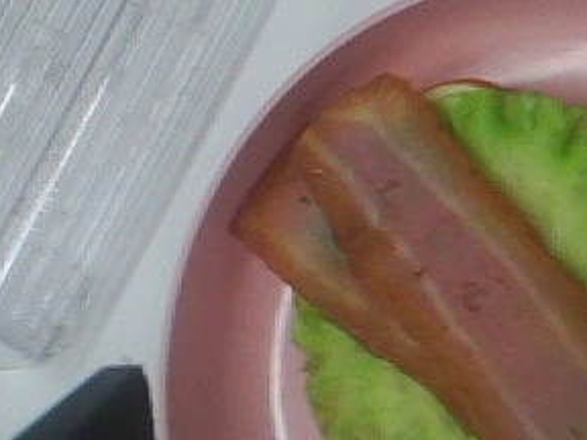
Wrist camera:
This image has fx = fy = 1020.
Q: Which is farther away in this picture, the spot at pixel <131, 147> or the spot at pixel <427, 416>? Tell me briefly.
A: The spot at pixel <131, 147> is farther.
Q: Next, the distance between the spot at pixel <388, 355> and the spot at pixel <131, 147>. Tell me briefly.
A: My estimate is 14 cm.
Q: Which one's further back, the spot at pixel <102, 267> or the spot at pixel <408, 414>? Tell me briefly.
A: The spot at pixel <102, 267> is the more distant one.
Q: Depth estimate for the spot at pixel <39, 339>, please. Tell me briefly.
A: Roughly 38 cm from the viewpoint.
